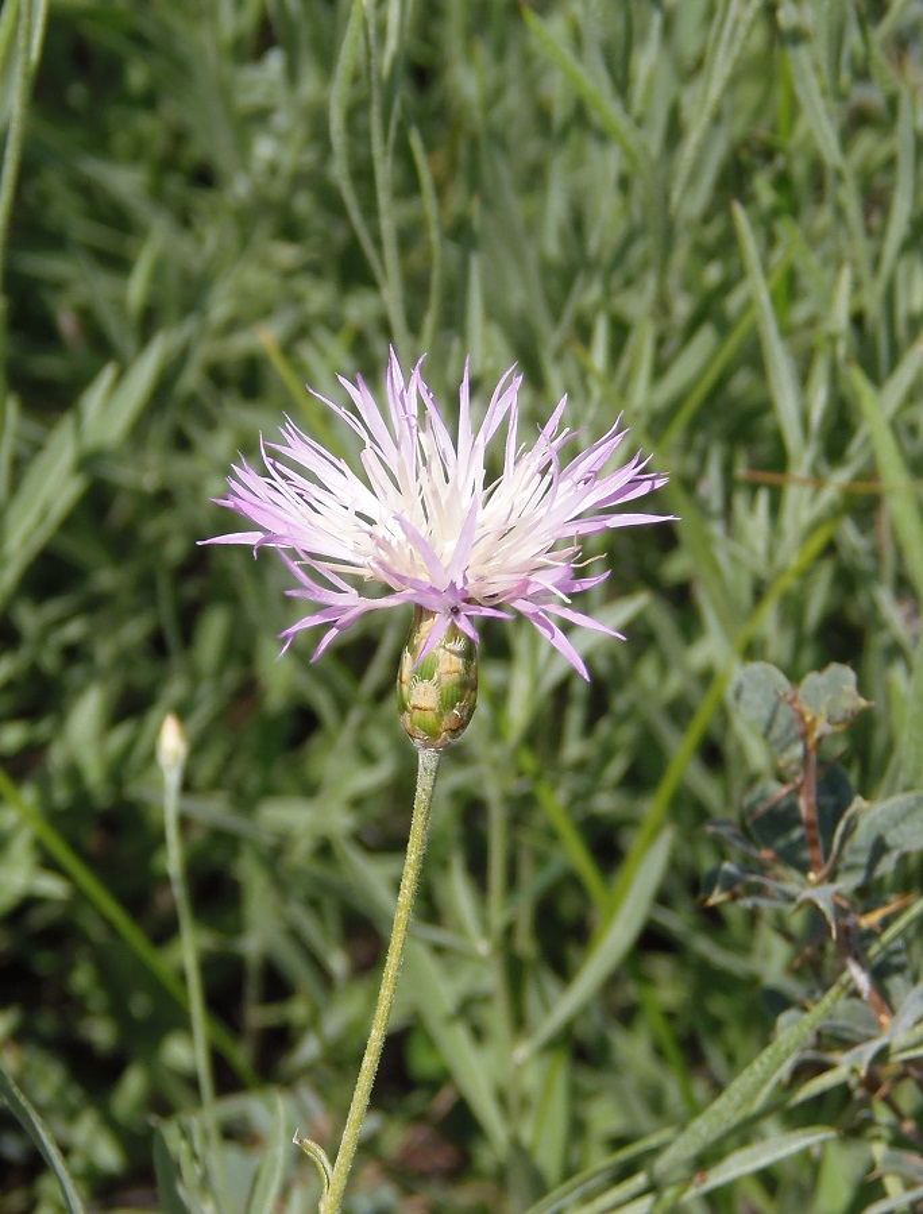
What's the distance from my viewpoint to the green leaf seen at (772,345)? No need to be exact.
Its depth is about 25 centimeters.
